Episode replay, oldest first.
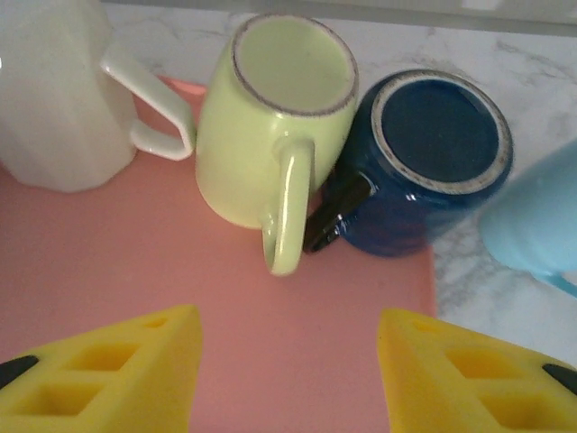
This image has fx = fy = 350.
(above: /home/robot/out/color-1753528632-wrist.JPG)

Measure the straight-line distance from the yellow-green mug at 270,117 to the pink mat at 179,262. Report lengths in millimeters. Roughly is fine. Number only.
112
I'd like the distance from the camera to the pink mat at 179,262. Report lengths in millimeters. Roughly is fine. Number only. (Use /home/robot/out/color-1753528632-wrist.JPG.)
210
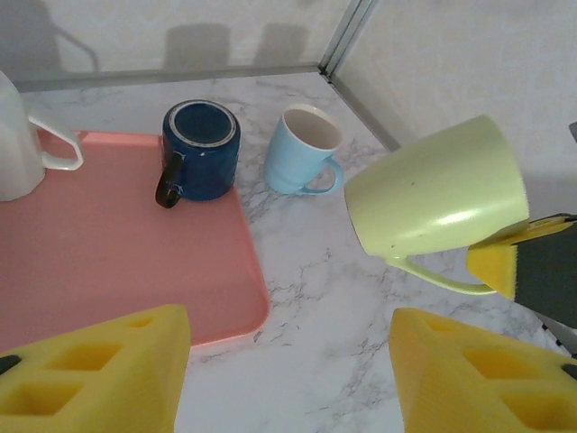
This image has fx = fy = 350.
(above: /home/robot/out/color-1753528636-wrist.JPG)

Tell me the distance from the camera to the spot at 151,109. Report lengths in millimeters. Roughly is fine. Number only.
491
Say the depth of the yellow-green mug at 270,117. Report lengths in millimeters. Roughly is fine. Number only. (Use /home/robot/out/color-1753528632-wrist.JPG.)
141
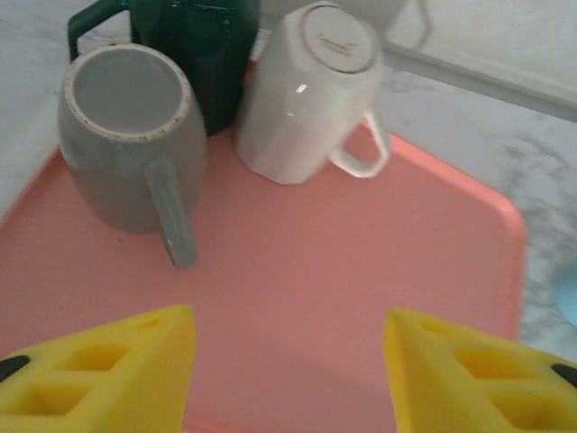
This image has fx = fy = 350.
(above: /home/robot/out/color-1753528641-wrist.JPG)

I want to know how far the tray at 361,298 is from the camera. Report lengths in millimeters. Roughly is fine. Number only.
273
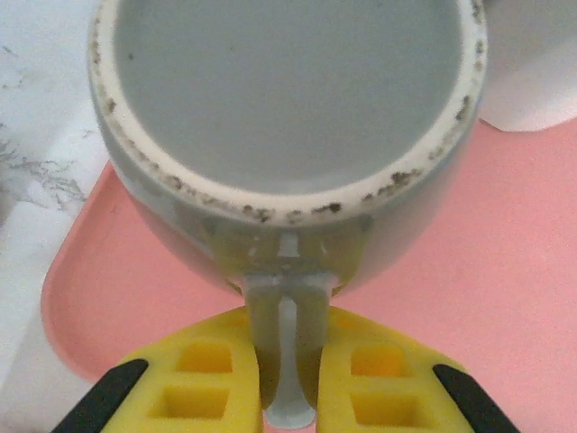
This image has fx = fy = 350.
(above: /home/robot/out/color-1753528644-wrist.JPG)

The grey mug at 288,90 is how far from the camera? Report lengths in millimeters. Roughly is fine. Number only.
47
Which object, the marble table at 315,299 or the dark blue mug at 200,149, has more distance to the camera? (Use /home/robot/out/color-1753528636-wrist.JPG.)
marble table
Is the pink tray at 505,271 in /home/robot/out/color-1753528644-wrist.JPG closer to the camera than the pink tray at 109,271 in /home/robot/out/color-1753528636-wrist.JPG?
Yes.
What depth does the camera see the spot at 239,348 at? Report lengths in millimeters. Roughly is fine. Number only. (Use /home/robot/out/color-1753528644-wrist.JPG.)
69
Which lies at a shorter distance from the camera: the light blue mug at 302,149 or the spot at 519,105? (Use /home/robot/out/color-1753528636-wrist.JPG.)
light blue mug at 302,149
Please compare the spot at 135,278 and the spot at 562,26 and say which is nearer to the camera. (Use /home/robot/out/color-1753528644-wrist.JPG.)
spot at 562,26
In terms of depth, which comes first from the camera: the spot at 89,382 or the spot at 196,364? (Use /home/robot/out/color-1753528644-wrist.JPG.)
spot at 196,364
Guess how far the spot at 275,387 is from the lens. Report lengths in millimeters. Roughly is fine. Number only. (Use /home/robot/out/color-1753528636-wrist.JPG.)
344
